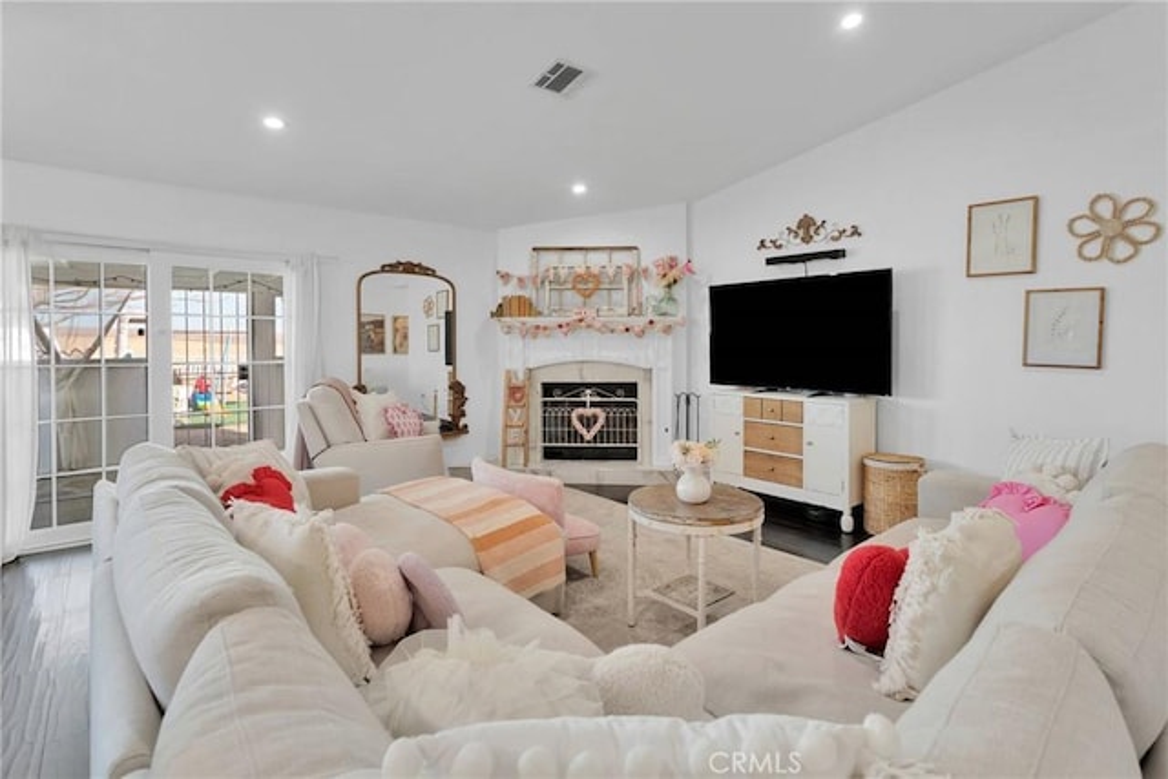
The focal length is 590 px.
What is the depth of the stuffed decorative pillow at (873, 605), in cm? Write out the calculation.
Opposite edges: (879, 543), (853, 645)
Actual span ≈ 27.8 cm
Apparent span = √((879 − 853)² + (645 − 543)²) = 105 px
Distance = focal length × actual span ÷ apparent span = 590 × 27.8 ÷ 105 = 156.2 cm
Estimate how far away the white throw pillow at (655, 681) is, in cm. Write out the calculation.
Opposite edges: (593, 676), (703, 683)
Actual span ≈ 21.2 cm
Apparent span = √((703 − 593)² + (683 − 676)²) = 110 px
Distance = focal length × actual span ÷ apparent span = 590 × 21.2 ÷ 110 = 113.7 cm
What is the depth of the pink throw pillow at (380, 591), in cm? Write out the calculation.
Opposite edges: (368, 547), (394, 643)
Actual span ≈ 26.0 cm
Apparent span = √((394 − 368)² + (643 − 547)²) = 99 px
Distance = focal length × actual span ÷ apparent span = 590 × 26.0 ÷ 99 = 154.9 cm
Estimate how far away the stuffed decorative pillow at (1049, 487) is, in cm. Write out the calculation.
Opposite edges: (1023, 468), (1078, 494)
Actual span ≈ 25.5 cm
Apparent span = √((1078 − 1023)² + (494 − 468)²) = 61 px
Distance = focal length × actual span ÷ apparent span = 590 × 25.5 ÷ 61 = 246.6 cm
